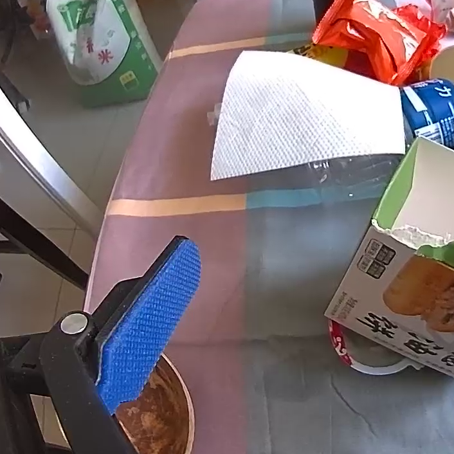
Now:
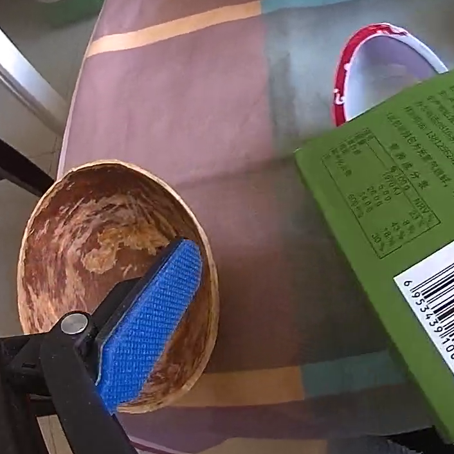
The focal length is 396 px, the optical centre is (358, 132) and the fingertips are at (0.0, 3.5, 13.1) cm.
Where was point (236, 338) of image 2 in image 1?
[203, 453]
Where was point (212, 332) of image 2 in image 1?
[184, 450]
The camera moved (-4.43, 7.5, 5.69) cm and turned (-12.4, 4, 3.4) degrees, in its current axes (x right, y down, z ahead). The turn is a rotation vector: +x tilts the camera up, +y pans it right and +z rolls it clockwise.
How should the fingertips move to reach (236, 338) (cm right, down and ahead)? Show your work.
In image 1: (203, 453)
Lens distortion: too large to triangulate
Estimated depth ≈ 14.4 cm
Right of the camera ≈ -5.1 cm
Down from the camera ≈ 8.6 cm
Offset = (right, down, depth) - fingertips = (-5.1, 8.6, 14.4) - (0.0, 3.5, 13.1) = (-5.1, 5.1, 1.3) cm
Would the fingertips close on that exact spot? no
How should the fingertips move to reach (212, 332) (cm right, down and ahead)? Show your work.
In image 1: (184, 450)
Lens distortion: too large to triangulate
Estimated depth ≈ 12.2 cm
Right of the camera ≈ -5.2 cm
Down from the camera ≈ 7.2 cm
Offset = (right, down, depth) - fingertips = (-5.2, 7.2, 12.2) - (0.0, 3.5, 13.1) = (-5.2, 3.7, -0.9) cm
Would the fingertips close on that exact spot? no
